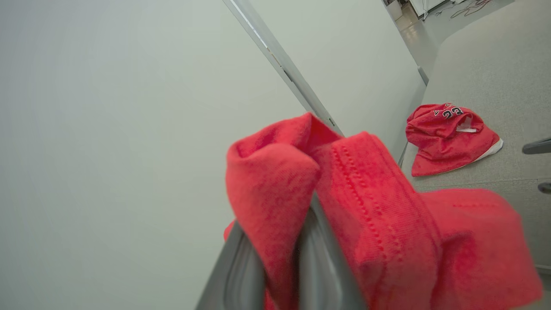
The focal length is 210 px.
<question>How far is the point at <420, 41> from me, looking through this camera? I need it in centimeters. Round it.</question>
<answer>The camera is 253 centimeters from the point at <420, 41>.</answer>
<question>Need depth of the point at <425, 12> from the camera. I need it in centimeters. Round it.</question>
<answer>Around 302 centimeters.</answer>
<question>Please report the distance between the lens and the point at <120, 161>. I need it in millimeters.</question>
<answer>Its depth is about 414 millimeters.</answer>
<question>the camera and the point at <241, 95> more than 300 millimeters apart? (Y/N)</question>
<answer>Y</answer>
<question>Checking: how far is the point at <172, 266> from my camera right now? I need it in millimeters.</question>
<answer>The camera is 444 millimeters from the point at <172, 266>.</answer>
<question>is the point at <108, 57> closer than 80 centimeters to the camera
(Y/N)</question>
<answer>Y</answer>
